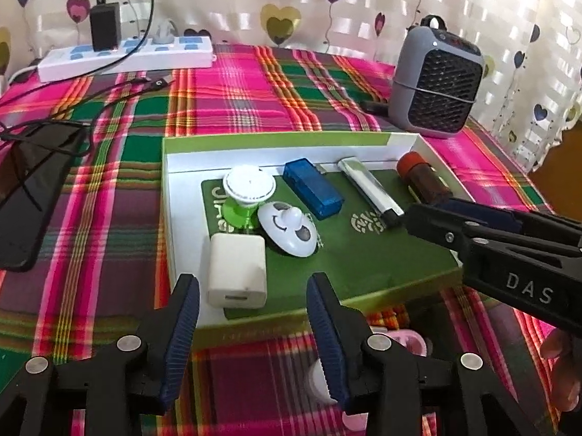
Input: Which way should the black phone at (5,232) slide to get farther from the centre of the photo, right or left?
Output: left
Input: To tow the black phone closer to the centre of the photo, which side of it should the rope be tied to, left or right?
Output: right
